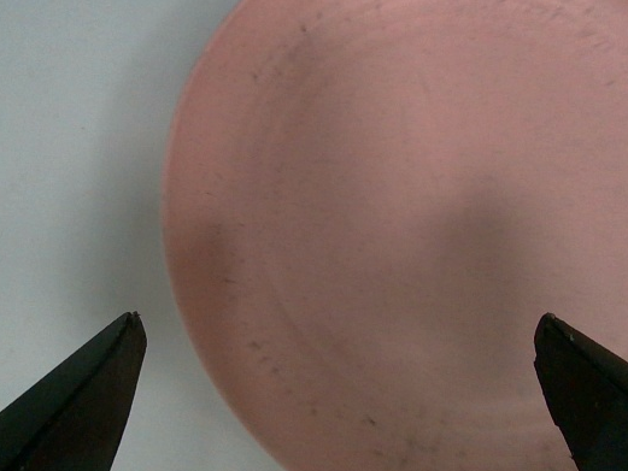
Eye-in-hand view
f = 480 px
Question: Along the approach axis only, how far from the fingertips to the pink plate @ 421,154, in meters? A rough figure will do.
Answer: Still 0.10 meters.

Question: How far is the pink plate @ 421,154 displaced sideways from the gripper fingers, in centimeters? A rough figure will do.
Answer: Best guess: 5 centimeters right.

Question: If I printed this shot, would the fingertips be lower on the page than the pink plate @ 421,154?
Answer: Yes.

